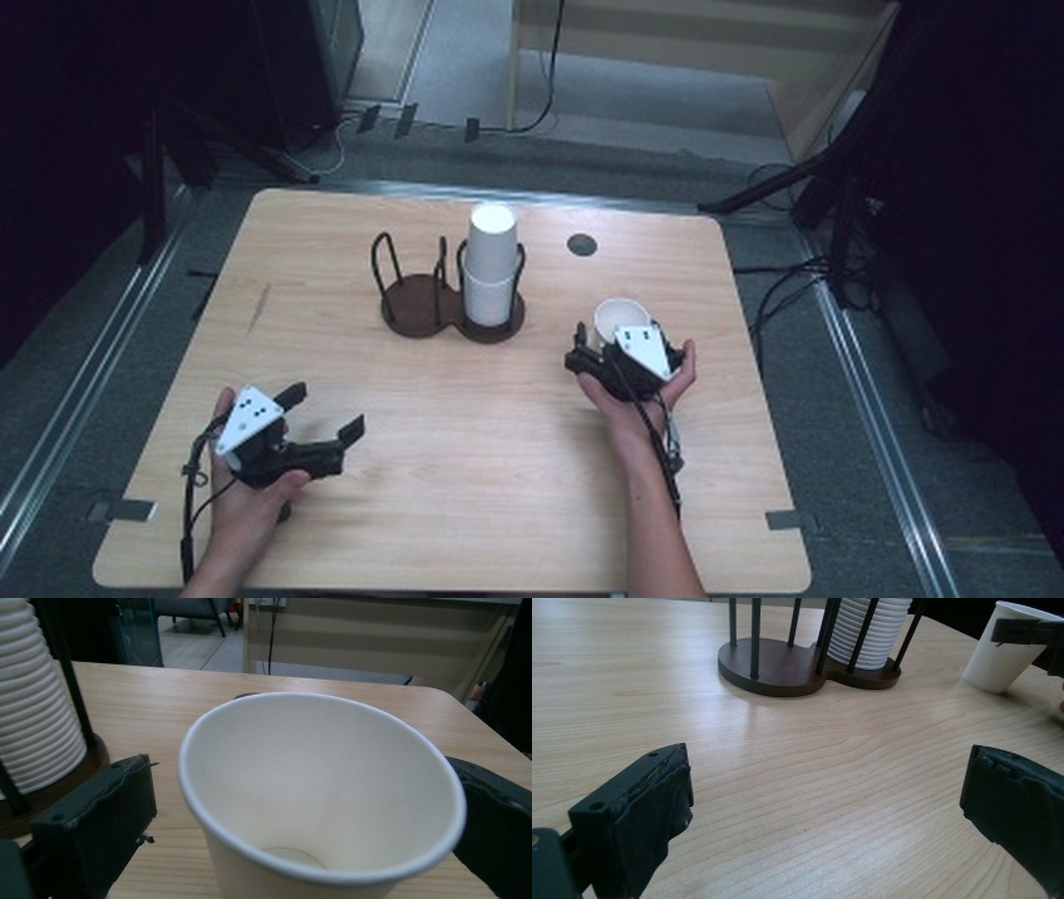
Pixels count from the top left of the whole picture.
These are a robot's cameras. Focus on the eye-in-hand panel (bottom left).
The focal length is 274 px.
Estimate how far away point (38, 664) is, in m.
0.146
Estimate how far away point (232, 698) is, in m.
0.306
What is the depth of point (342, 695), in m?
0.332
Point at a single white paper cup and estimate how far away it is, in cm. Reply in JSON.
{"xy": [325, 786], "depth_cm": 12.2}
